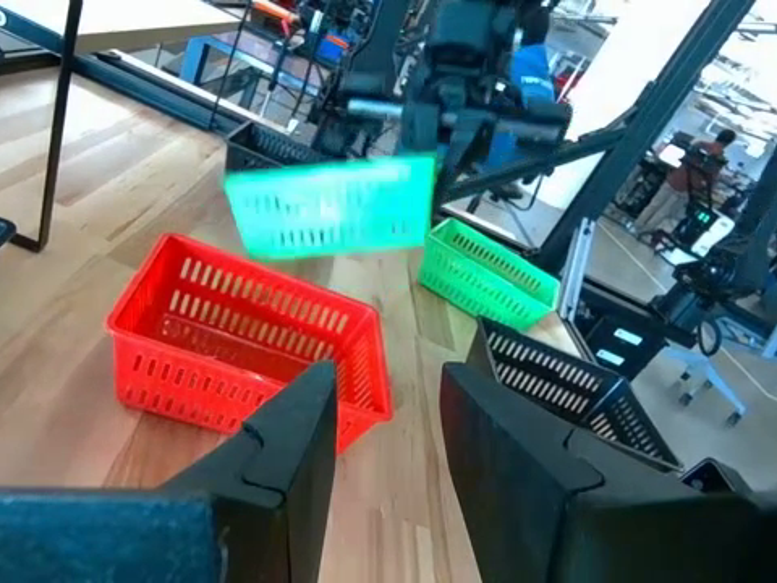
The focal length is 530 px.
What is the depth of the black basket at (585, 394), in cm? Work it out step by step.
Physical size ≈ 16.8 cm
Opposite edges: (472, 343), (652, 425)
Size in the image = √((652 − 472)² + (425 − 343)²) = 198 px
Distance = focal length × physical size ÷ size in the image = 530 × 16.8 ÷ 198 = 45.0 cm
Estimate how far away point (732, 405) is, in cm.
320.3
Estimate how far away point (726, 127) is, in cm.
351.1
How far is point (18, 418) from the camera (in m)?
0.256
